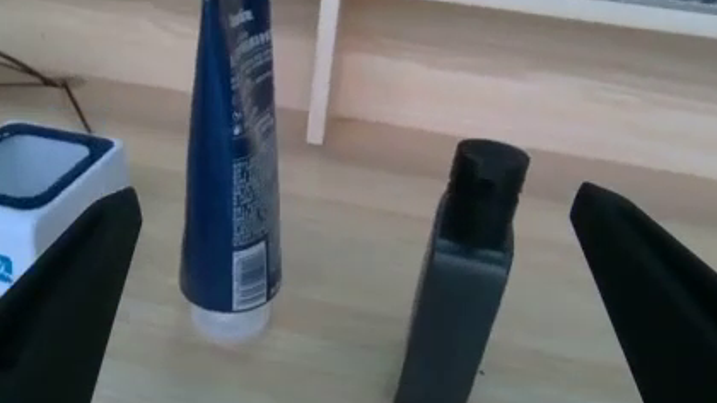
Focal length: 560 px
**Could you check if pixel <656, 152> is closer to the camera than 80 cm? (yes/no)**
yes

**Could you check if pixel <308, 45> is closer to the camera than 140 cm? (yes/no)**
yes

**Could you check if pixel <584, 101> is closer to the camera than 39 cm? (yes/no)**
no

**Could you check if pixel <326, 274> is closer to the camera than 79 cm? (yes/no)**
yes

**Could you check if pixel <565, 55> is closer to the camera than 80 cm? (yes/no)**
yes

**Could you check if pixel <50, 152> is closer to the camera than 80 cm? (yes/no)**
yes

